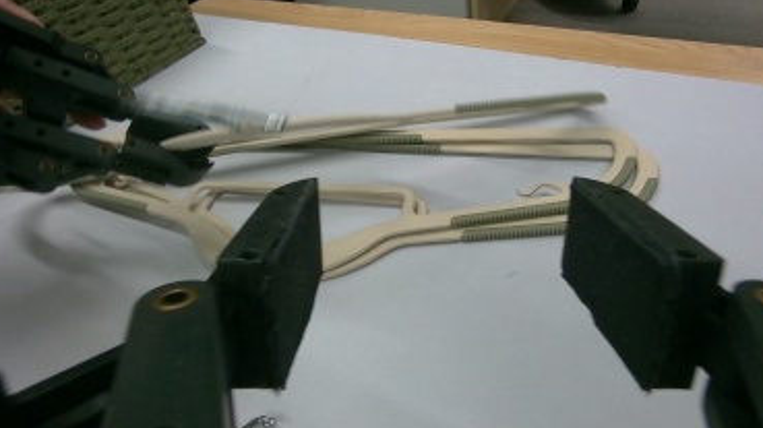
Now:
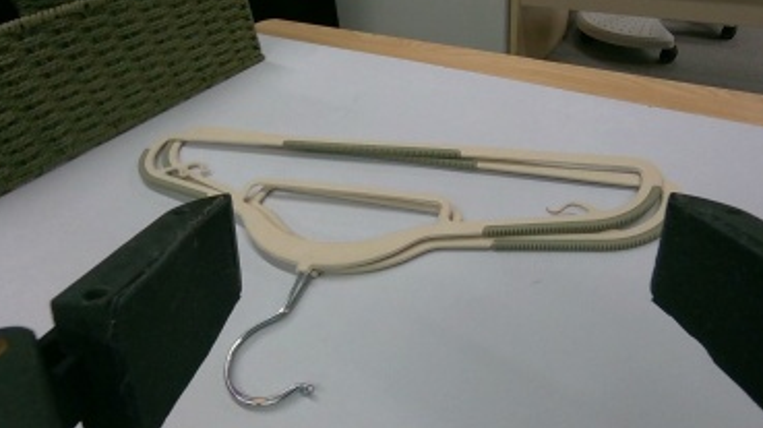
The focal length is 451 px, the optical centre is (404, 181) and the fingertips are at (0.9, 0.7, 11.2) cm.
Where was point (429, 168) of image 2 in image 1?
[390, 155]
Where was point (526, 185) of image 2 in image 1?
[494, 166]
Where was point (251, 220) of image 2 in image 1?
[196, 228]
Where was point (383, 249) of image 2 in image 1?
[346, 251]
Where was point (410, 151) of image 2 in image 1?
[368, 140]
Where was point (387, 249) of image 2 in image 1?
[351, 251]
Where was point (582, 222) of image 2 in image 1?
[554, 203]
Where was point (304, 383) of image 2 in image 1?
[265, 416]
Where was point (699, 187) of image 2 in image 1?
[676, 152]
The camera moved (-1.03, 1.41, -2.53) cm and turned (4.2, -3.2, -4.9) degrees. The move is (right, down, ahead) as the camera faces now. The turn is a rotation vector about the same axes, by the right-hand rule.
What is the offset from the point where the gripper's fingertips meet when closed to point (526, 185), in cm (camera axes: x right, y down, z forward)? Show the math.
Match in image 1: (494, 166)
Lens distortion: small
Without the rotation = (494, 166) rotated by (-4.2, 3.2, 4.9) degrees = (520, 208)
Shift in y = 208 - 185 = 23 px
Pixels from centre = 208 - 181 = 27 px
Depth = (focal length × move down - pixels from centre × move ahead) / shift = (451 × 1.41 - 27 × (-2.53)) / 23 = (635.91 - (-68.31)) / 23 = 704.22 / 23 = 30.6 cm
Right of the camera = (x - centre x) × depth / focal length = (526 - 404) × 30.6 / 451 = 8.3 cm
Down from the camera = (y - centre y) × depth / focal length = (185 - 181) × 30.6 / 451 = 0.3 cm
Offset = (right, down, depth) - fingertips = (8.3, 0.3, 30.6) - (0.9, 0.7, 11.2) = (7.4, -0.4, 19.4) cm
Would the fingertips close on that exact spot? no
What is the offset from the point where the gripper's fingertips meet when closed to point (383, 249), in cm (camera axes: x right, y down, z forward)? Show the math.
Match in image 1: (346, 251)
Lens distortion: small
Without the rotation = (346, 251) rotated by (-4.2, 3.2, 4.9) degrees = (364, 281)
Shift in y = 281 - 249 = 32 px
Pixels from centre = 281 - 181 = 100 px
Depth = (focal length × move down - pixels from centre × move ahead) / shift = (451 × 1.41 - 100 × (-2.53)) / 32 = (635.91 - (-253)) / 32 = 888.91 / 32 = 27.8 cm
Right of the camera = (x - centre x) × depth / focal length = (383 - 404) × 27.8 / 451 = -1.3 cm
Down from the camera = (y - centre y) × depth / focal length = (249 - 181) × 27.8 / 451 = 4.2 cm
Offset = (right, down, depth) - fingertips = (-1.3, 4.2, 27.8) - (0.9, 0.7, 11.2) = (-2.2, 3.5, 16.6) cm
Would the fingertips close on that exact spot? no
